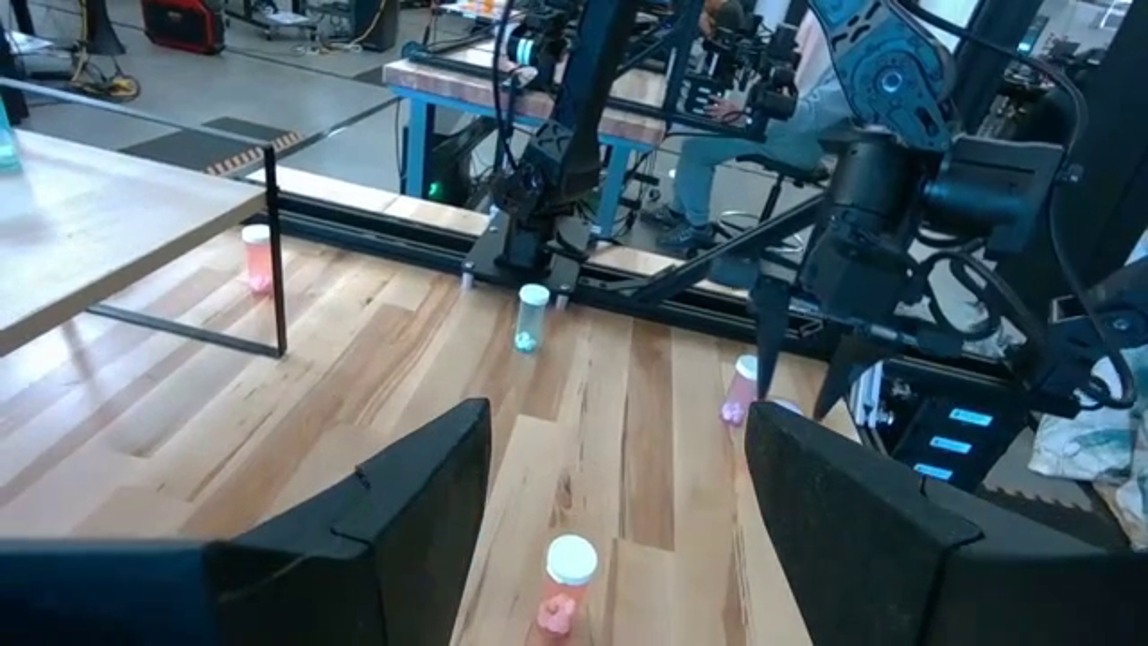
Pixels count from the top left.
Setting something down next to the cap located at [571, 557] but not between the pink bottle located at [257, 284] and the cap located at [571, 557], which side of the cap located at [571, 557] should it go, left or right? Answer: right
A list of the two items meant to run from left to right was accidentally written right to left. Which item heads that mistaken list, the cap located at [571, 557] or the pink bottle located at [257, 284]? Answer: the cap
